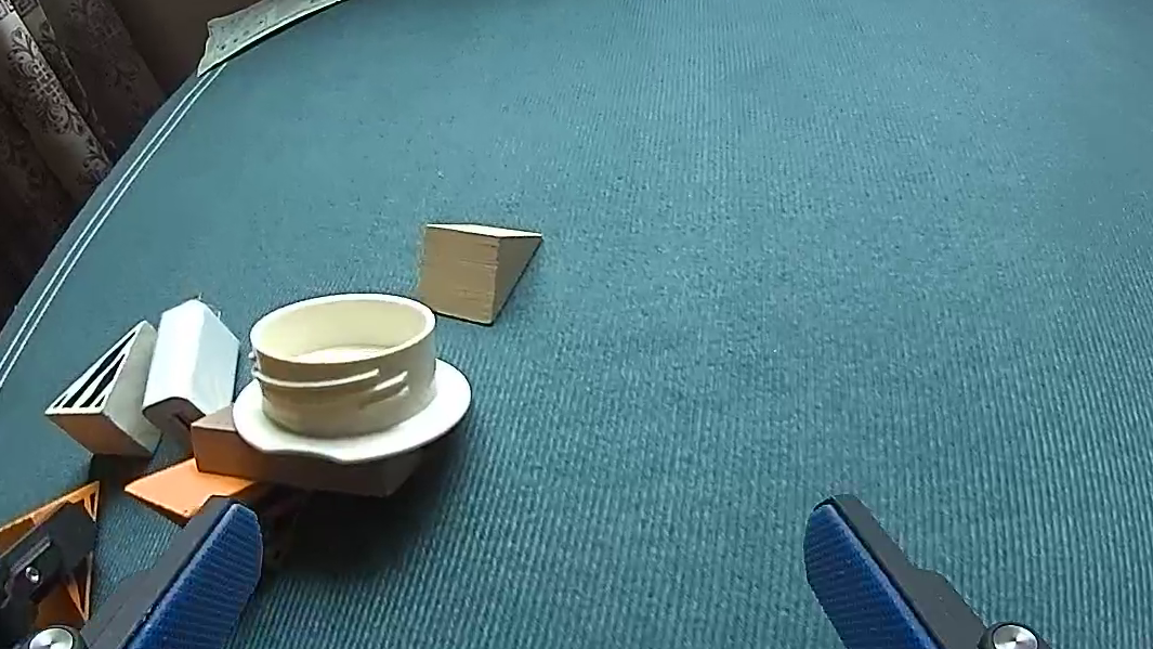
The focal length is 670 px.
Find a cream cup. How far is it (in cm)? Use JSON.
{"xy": [349, 364], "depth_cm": 15.0}
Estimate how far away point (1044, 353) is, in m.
0.141
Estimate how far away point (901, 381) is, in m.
0.152
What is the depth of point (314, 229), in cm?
27.0
